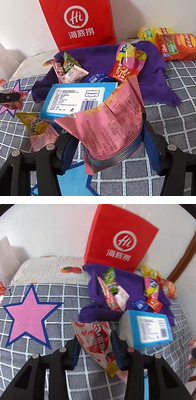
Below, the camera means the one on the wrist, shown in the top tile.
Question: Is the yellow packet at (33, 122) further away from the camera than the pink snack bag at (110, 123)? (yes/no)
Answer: Yes

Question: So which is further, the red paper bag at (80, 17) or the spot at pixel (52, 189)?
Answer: The red paper bag at (80, 17)

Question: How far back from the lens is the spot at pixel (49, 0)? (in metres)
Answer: 0.294 m

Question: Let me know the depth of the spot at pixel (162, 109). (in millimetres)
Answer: 245 mm

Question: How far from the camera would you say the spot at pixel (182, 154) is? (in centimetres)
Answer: 6.0 cm

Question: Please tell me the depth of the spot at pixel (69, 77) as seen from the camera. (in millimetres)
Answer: 343 mm

